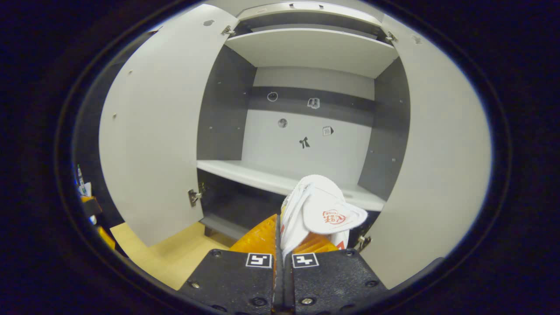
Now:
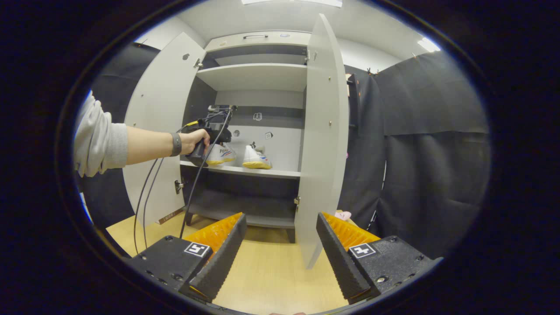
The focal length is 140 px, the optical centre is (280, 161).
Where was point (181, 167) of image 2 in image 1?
[198, 171]
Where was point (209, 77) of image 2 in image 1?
[246, 47]
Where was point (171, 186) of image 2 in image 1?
[184, 197]
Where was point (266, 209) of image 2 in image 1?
hidden
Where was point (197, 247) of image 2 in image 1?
on the gripper
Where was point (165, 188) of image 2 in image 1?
[174, 201]
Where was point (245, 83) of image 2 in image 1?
[297, 57]
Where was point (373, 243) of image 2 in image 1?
on the gripper
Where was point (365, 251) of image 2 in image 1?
on the gripper
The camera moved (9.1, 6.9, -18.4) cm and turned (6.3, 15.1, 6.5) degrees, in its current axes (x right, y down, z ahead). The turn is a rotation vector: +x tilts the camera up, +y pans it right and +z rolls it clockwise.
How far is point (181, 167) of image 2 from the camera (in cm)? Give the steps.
Same point in image 1: (198, 171)
Lens distortion: too large to triangulate
Depth by eye ≈ 46.4 cm
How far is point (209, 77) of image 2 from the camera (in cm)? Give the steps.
Same point in image 1: (246, 47)
Lens distortion: too large to triangulate
Depth by eye ≈ 48.3 cm
